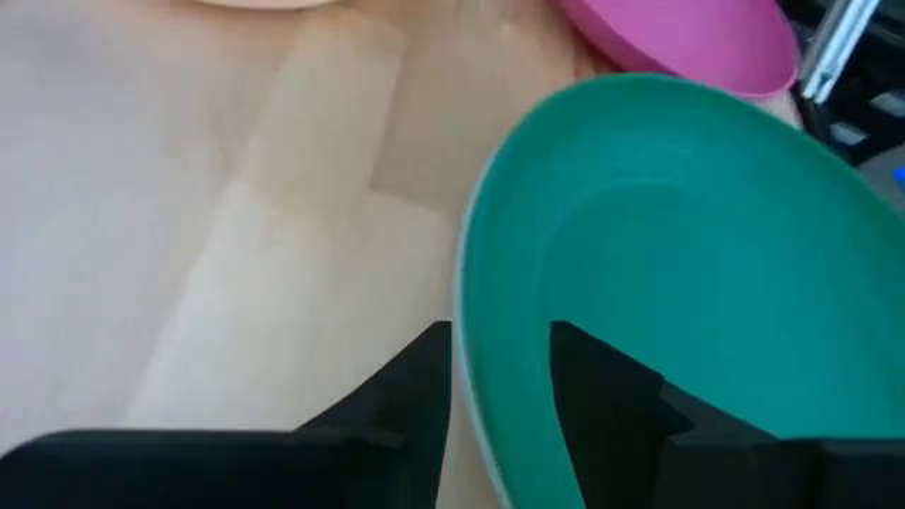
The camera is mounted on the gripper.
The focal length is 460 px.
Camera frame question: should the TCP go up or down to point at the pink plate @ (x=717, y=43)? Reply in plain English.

Needs to go up.

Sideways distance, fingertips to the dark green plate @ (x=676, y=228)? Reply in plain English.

It comes to 4 inches right.

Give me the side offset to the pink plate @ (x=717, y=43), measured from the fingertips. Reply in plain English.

It comes to 7 inches right.

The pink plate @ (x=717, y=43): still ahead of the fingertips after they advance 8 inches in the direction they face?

yes

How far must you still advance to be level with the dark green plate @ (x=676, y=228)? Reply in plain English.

The dark green plate @ (x=676, y=228): 5 inches.

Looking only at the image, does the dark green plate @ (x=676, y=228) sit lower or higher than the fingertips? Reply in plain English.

In the image, the dark green plate @ (x=676, y=228) appears higher than the fingertips.

